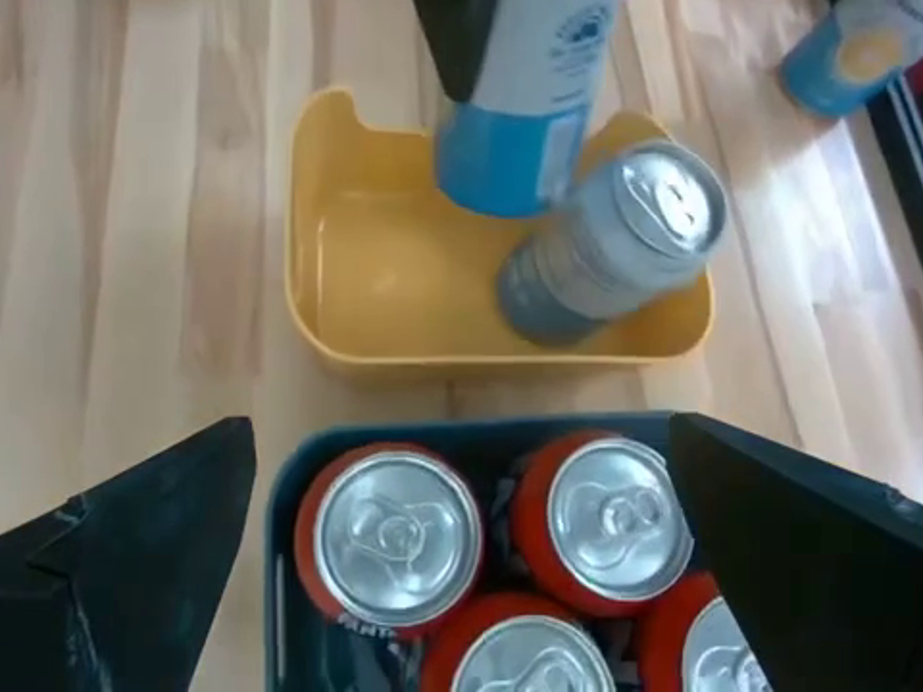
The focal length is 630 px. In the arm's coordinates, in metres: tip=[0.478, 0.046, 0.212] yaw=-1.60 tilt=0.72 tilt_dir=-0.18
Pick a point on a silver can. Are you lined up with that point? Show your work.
Silver can: pixel (533, 652)
Going straight down, the gripper lands at: (412, 507)
Offset right in the image ≈ 0.039 m
Offset up in the image ≈ -0.044 m
Image right, in the arm's axes = (cos(yaw), sin(yaw)) = (cos(-1.60), sin(-1.60)) = (-0.029, -1.000)
Image up, in the arm's axes = (-sin(yaw), cos(yaw)) = (1.000, -0.029)
Move = offset right × image right + offset up × image up = 0.039 × (-0.029, -1.000) + (-0.044) × (1.000, -0.029) = (-0.045, -0.038) m
New position = tip + move = (0.478, 0.046) + (-0.045, -0.038) = (0.433, 0.008) m
Length of the move = √((-0.045)² + (-0.038)²) = 0.059 m
Lined up (within 0.02 m)? 0.059 ≥ 0.02, so no
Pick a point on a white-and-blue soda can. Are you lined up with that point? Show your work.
White-and-blue soda can: pixel (508, 141)
Going straight down, the gripper lands at: (412, 507)
Offset right in the image ≈ 0.034 m
Offset up in the image ≈ 0.135 m
Image right, in the arm's axes = (cos(yaw), sin(yaw)) = (cos(-1.60), sin(-1.60)) = (-0.029, -1.000)
Image up, in the arm's axes = (-sin(yaw), cos(yaw)) = (1.000, -0.029)
Move = offset right × image right + offset up × image up = 0.034 × (-0.029, -1.000) + 0.135 × (1.000, -0.029) = (0.134, -0.038) m
New position = tip + move = (0.478, 0.046) + (0.134, -0.038) = (0.612, 0.008) m
Length of the move = √(0.134² + (-0.038)²) = 0.139 m
Lined up (within 0.02 m)? 0.139 ≥ 0.02, so no
